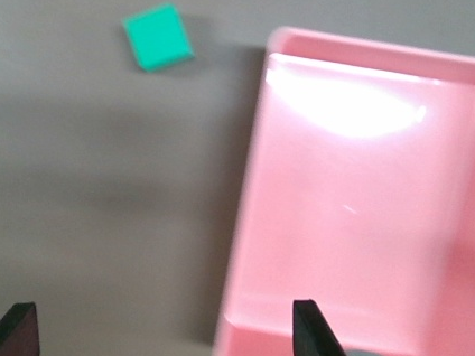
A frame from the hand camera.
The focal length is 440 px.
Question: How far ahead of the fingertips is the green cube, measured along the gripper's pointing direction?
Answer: 25.1 cm

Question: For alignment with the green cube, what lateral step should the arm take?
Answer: left by 2.3 cm

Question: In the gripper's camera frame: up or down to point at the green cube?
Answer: up

